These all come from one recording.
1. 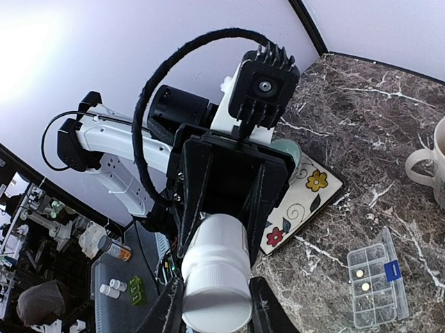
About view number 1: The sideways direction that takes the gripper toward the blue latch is right.
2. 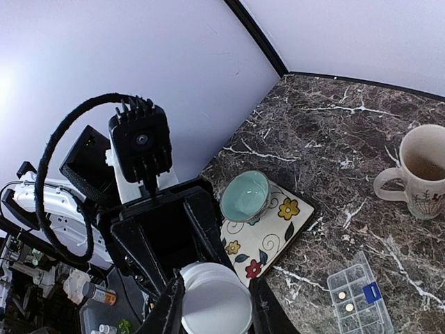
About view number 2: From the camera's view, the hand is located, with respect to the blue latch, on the left.
